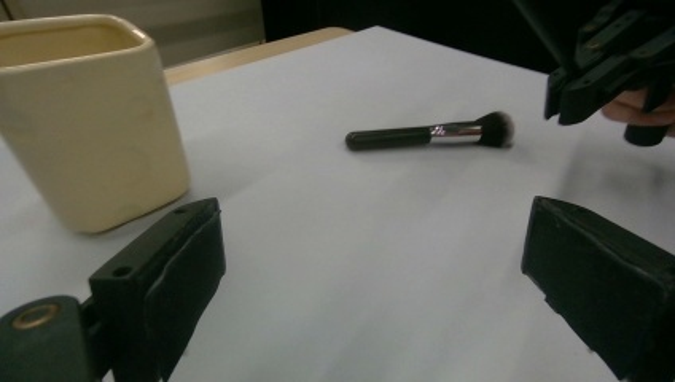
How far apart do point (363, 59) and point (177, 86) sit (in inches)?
9.95

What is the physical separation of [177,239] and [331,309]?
0.443ft

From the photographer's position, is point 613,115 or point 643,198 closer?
point 613,115

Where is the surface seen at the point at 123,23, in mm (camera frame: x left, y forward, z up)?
(134, 213, 105)

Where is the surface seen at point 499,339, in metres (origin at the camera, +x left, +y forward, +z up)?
(-0.087, 0.185, -0.080)

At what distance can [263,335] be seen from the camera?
17.9cm

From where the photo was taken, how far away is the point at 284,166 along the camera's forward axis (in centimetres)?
29.1

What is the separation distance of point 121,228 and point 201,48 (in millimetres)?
1608

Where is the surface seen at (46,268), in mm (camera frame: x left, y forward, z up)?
(171, 201, -45)

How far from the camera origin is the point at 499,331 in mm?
188

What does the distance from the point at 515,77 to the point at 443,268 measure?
0.38 metres

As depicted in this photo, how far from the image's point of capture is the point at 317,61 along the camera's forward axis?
0.48 metres

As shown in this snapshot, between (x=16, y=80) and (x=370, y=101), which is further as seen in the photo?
(x=370, y=101)

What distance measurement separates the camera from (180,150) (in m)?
0.23

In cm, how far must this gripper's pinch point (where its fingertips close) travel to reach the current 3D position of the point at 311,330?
9.8

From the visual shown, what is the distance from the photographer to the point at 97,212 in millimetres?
207

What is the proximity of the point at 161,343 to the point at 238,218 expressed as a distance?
0.590ft

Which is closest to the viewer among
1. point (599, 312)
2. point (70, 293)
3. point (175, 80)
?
point (599, 312)

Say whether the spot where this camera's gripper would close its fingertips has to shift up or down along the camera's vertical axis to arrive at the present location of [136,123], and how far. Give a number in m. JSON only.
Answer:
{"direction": "up", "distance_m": 0.046}

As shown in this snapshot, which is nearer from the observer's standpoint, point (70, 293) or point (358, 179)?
point (70, 293)

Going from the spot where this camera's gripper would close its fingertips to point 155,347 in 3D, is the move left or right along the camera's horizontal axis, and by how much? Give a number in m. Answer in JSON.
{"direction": "left", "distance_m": 0.043}

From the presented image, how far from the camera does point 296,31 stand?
55.88 inches

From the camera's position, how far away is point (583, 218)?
0.250 feet

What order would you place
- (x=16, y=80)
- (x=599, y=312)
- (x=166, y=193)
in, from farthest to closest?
(x=166, y=193), (x=16, y=80), (x=599, y=312)

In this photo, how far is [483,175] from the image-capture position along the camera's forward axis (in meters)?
0.30

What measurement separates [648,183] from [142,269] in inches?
15.61

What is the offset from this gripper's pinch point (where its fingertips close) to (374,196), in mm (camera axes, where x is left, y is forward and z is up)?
(-19, 155, 3)
